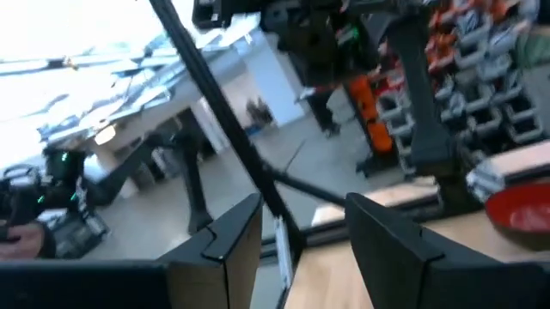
The red bowl @ [520, 209] — depth, in metres? Answer: 0.421
The spot at pixel [399, 278] — depth, in metres? Answer: 0.068
The spot at pixel [534, 189] — depth, in metres? Answer: 0.418
The spot at pixel [38, 133] — depth, in metres? Answer: 4.170
